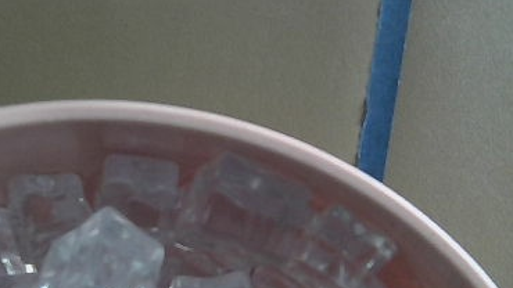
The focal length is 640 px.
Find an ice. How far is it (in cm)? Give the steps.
Position in the image: (47, 204)
Opposite edges: (13, 225), (87, 201)
Size in the image = sqrt((87 - 13)^2 + (225 - 201)^2) = 78 px
Real size ≈ 2.1 cm
Depth = focal length * real size / size in the image = 640 * 2.1 / 78 = 17.2 cm
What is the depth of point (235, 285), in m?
0.163
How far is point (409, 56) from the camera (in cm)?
21.4
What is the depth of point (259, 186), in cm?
14.9
